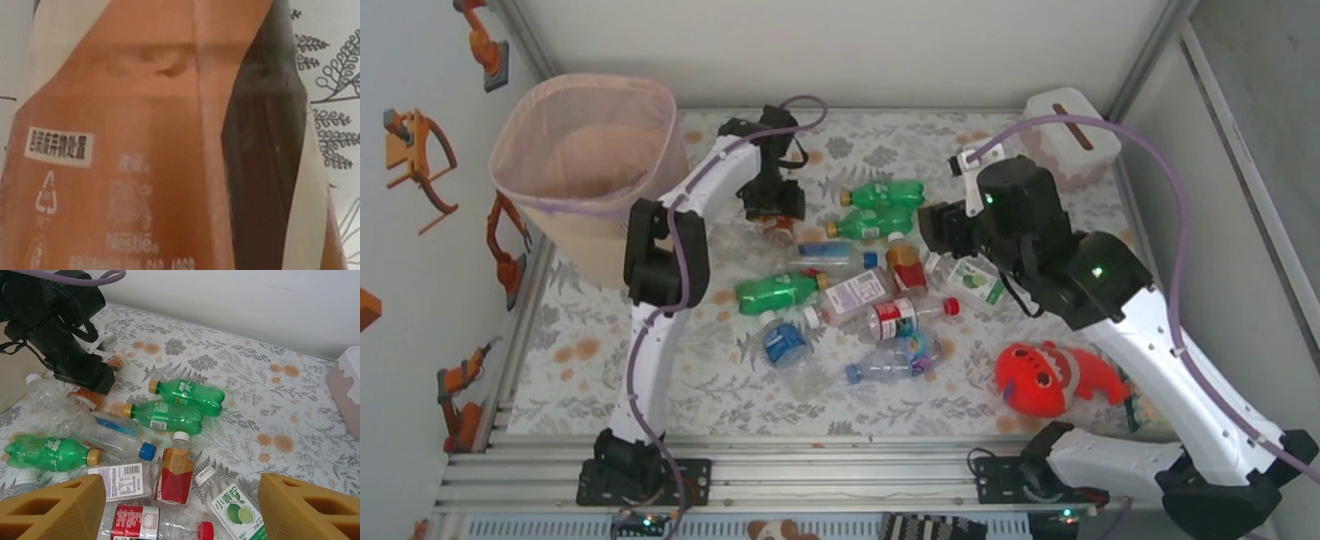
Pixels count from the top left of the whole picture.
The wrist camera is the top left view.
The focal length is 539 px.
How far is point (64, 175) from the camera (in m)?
0.060
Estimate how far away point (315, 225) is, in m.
0.062
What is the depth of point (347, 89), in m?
0.104
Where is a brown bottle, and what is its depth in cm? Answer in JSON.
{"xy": [150, 184], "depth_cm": 5.6}
